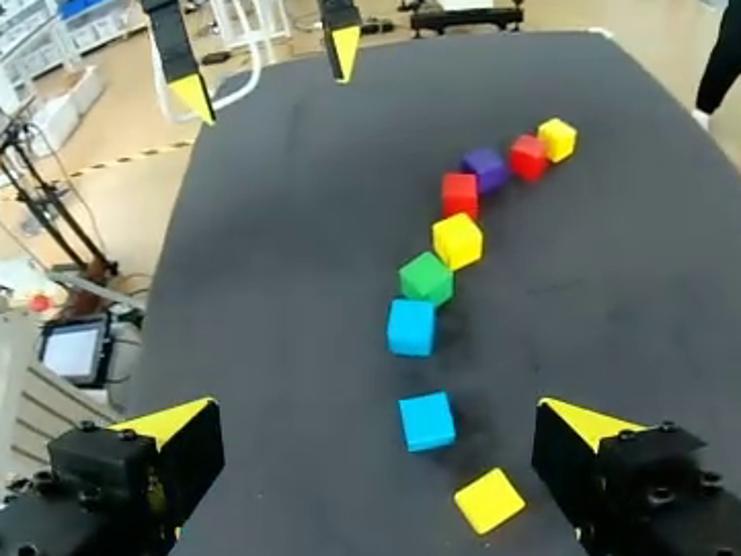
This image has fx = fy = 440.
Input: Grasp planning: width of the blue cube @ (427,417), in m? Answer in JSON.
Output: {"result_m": 0.032}
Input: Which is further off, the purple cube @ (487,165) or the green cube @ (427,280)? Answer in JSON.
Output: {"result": "purple cube"}
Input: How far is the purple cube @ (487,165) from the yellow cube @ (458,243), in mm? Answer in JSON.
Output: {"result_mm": 100}
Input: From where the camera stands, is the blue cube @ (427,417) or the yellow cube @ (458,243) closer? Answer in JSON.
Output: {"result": "blue cube"}
